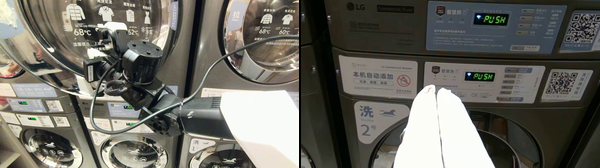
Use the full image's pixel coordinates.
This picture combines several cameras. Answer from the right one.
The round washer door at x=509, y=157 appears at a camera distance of 0.812 metres.
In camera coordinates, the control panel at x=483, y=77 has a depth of 0.636 metres.
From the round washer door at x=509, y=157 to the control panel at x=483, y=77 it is 0.307 metres.
